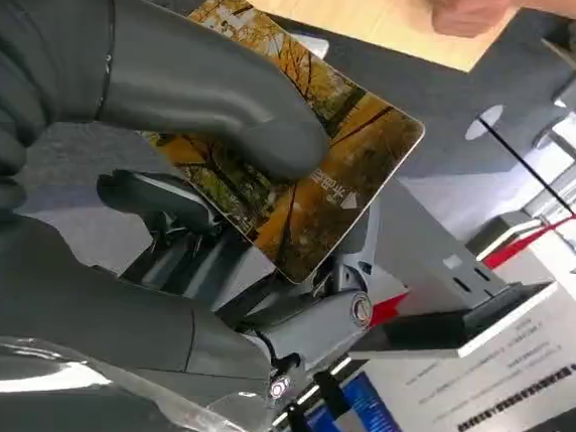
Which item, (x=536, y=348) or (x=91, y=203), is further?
(x=536, y=348)

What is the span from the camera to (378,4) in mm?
414

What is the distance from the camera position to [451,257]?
1.039m

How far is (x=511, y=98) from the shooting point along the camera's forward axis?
8.559 feet

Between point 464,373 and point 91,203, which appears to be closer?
point 91,203

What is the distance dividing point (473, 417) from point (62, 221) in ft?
15.633

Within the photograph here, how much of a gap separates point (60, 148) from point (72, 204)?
25.9 cm

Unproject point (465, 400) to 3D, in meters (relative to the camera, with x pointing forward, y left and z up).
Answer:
(4.723, -2.004, -2.078)

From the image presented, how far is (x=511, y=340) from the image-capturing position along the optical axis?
4475 millimetres

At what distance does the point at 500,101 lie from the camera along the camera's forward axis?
2565 millimetres

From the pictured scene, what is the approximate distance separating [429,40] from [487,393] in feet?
16.556

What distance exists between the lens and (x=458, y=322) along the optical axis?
853mm

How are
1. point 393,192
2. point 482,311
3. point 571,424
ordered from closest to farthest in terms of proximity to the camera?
1. point 482,311
2. point 393,192
3. point 571,424

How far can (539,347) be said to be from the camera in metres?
4.312

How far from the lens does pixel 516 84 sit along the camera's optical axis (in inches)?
98.36

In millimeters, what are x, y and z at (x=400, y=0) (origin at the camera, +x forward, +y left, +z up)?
(424, -111, 213)

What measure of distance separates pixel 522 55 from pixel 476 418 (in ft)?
13.117

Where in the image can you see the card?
(315,213)
